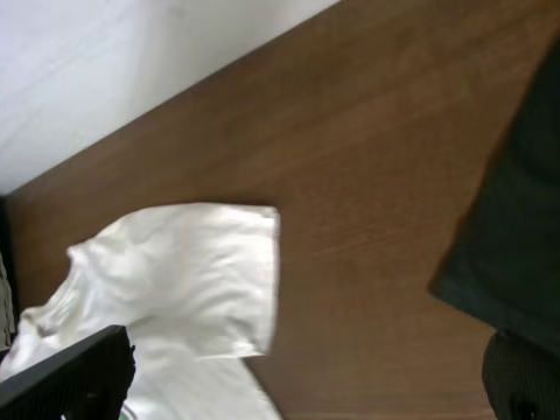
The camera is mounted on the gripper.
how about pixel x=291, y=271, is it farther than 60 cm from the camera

No

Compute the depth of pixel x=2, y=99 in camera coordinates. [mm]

449 mm.

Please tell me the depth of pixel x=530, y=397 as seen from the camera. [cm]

I'd say 7.4 cm.

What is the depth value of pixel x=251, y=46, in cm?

It's 43.4 cm away.

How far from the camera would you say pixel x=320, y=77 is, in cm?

38.5 cm from the camera.

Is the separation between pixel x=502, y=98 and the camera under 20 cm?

No

